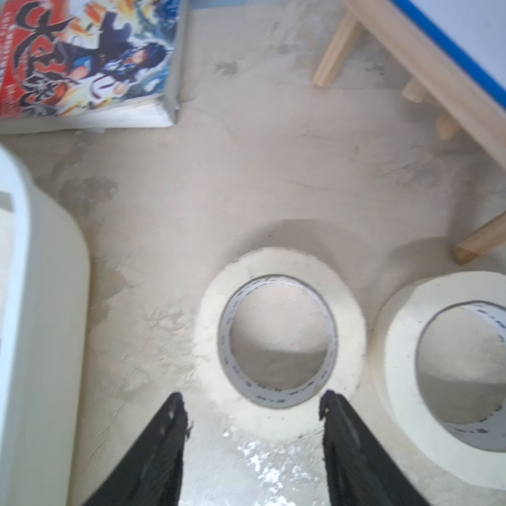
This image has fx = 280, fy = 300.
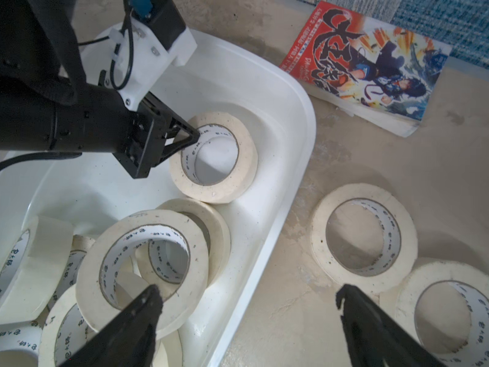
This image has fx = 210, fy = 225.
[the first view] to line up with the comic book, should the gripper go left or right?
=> Left.
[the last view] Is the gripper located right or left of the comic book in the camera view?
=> Left.
